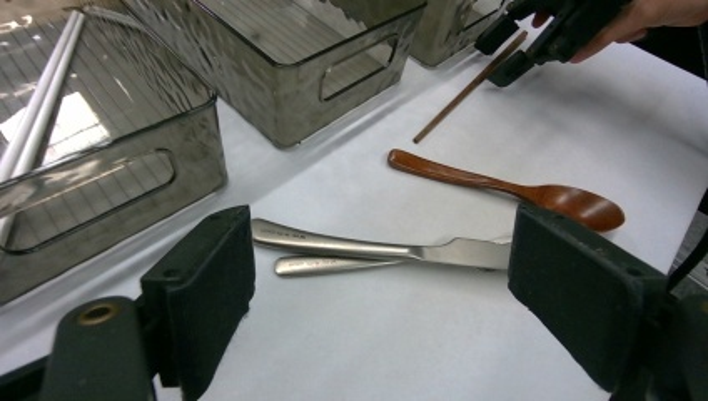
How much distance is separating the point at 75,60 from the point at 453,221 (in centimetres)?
32.9

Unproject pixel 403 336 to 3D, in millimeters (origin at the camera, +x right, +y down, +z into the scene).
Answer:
(29, 81, 215)

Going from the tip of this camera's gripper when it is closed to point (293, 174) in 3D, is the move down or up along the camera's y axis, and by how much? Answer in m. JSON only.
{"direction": "up", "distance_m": 0.027}

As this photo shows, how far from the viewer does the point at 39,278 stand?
192 mm

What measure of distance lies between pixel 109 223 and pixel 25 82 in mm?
171

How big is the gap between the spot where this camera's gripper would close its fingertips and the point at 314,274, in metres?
0.12

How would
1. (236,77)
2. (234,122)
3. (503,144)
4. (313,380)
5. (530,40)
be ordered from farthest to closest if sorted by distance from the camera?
(530,40)
(503,144)
(234,122)
(236,77)
(313,380)

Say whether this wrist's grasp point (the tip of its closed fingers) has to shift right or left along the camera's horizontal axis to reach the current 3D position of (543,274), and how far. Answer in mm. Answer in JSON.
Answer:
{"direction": "right", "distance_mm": 36}

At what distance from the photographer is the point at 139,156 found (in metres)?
0.18

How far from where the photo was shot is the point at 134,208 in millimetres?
204

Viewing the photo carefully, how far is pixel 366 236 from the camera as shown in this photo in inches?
9.80

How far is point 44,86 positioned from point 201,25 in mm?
129

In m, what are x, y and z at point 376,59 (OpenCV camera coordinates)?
(0.022, -0.139, 0.354)

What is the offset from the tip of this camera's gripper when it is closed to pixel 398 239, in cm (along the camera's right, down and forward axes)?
(2.1, 1.9, 13.8)

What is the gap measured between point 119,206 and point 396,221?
17.1cm

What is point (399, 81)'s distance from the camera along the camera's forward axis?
0.35 m

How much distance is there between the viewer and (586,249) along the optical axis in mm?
74

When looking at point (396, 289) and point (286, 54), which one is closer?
point (396, 289)

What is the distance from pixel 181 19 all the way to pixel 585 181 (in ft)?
1.16

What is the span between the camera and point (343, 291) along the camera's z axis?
0.22m

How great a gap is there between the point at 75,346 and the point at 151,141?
147mm

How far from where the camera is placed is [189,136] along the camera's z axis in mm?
196

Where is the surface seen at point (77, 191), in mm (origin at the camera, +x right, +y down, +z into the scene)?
(-177, -6, 230)

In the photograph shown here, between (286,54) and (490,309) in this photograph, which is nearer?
(490,309)

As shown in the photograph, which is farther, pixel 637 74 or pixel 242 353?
pixel 637 74

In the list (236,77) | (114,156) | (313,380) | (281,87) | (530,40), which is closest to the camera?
(114,156)

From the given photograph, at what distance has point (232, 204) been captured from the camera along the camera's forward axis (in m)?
0.25
